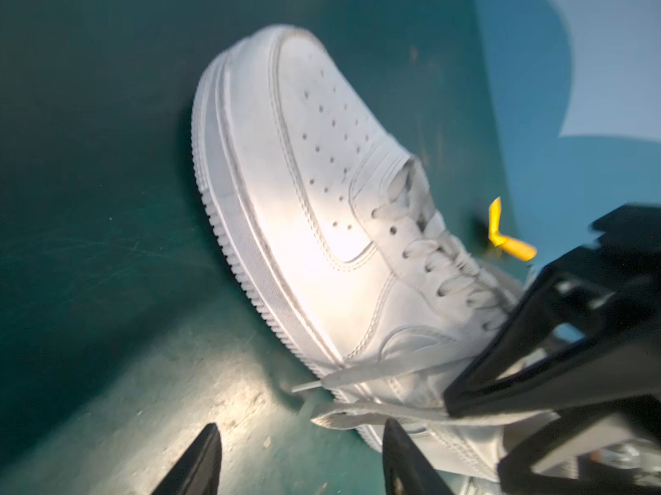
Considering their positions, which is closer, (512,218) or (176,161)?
(176,161)

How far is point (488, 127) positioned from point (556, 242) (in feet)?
0.92

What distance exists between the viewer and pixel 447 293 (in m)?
0.17

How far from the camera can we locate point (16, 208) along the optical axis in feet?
0.29

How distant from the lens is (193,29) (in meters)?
0.14

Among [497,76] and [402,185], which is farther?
[497,76]

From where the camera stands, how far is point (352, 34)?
24.5 centimetres

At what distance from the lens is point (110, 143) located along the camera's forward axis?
4.40 inches

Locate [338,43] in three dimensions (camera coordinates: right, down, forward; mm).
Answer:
(4, -150, 230)

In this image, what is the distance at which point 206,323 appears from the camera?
13.4 centimetres

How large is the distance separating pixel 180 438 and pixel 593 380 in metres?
0.17

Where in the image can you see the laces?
(424,246)

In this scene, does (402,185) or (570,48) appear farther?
(570,48)

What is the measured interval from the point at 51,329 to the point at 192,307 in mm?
52

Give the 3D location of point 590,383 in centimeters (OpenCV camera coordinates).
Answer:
(8.8, 4.4, 10.2)

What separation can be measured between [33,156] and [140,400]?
0.327 feet

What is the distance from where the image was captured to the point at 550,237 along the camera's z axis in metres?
0.62

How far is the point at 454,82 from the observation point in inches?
16.15
